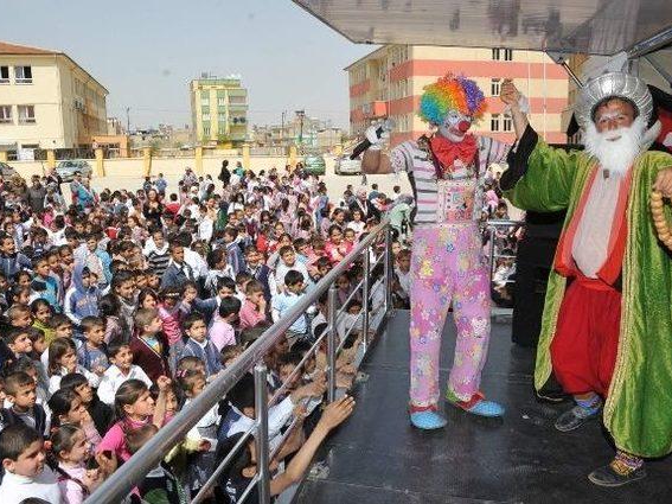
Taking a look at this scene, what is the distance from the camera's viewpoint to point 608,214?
272 centimetres

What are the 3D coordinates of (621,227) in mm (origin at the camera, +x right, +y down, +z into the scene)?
(1211, -106, 2685)

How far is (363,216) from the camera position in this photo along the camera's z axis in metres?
11.3

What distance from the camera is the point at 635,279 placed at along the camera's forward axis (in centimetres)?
263

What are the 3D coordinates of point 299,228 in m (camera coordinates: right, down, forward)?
(-0.66, -0.42, 11.23)

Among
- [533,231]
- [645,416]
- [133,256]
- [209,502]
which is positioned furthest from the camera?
[133,256]

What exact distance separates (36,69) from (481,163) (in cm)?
5004

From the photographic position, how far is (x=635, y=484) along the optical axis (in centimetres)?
267

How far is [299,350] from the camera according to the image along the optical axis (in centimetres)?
440

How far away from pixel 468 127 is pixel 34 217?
36.1 ft

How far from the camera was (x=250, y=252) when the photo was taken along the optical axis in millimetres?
7728

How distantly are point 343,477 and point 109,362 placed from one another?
2.74 m

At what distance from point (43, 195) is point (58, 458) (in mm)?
14311

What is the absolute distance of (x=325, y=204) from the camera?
14858 mm

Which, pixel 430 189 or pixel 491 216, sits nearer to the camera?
pixel 430 189

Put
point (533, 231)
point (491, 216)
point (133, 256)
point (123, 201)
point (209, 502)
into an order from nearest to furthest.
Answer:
1. point (209, 502)
2. point (533, 231)
3. point (133, 256)
4. point (491, 216)
5. point (123, 201)

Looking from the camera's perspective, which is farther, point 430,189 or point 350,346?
point 350,346

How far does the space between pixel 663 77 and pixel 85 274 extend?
5.67 m

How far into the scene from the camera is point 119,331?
5.47 m

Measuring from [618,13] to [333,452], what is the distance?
2887 millimetres

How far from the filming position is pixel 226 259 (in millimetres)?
7721

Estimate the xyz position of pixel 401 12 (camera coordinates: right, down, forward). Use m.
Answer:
(0.38, -1.40, 3.69)

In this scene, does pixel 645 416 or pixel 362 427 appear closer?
pixel 645 416
